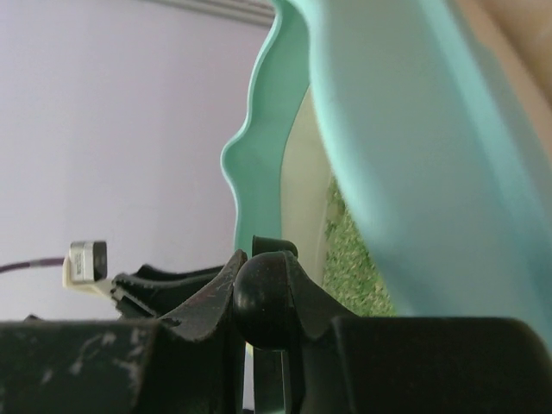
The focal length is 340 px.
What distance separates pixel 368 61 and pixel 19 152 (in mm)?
723

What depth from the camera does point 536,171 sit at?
13.0 cm

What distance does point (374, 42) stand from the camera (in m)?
0.175

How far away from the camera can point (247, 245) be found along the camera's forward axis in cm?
40.7

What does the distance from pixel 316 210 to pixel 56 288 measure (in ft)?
1.787

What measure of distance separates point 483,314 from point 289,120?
0.354m

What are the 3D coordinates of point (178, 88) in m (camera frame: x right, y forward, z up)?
(-0.210, 0.722, 0.260)

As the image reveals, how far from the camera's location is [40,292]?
2.134 feet

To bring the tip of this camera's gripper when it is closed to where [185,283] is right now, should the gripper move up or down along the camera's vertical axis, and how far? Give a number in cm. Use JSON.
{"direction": "down", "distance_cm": 5.2}

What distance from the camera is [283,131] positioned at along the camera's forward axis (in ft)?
1.464

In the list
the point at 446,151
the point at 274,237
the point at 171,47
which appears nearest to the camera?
the point at 446,151

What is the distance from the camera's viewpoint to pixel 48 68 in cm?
66.0

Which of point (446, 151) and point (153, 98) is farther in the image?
point (153, 98)

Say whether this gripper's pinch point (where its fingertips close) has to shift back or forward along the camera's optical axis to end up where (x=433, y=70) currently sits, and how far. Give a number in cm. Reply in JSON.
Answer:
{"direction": "forward", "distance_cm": 2.0}

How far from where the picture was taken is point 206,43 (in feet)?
2.419

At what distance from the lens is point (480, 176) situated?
5.50 inches

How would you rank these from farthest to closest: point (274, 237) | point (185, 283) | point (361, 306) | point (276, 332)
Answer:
point (274, 237) > point (361, 306) > point (185, 283) > point (276, 332)

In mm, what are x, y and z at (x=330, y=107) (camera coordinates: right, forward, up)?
(26, 161, 49)

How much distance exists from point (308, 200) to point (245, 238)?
11.7 cm

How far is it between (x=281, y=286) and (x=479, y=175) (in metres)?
0.100

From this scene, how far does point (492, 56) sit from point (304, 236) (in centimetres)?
32.4

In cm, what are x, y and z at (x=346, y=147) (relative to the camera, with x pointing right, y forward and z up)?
(3.1, 14.9, 2.8)

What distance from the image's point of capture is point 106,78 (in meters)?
0.687

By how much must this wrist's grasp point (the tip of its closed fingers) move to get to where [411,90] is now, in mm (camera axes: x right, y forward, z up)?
(70, 14, 78)

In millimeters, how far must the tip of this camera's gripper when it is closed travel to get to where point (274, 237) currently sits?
293

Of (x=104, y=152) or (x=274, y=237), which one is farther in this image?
(x=104, y=152)

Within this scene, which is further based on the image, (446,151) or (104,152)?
(104,152)
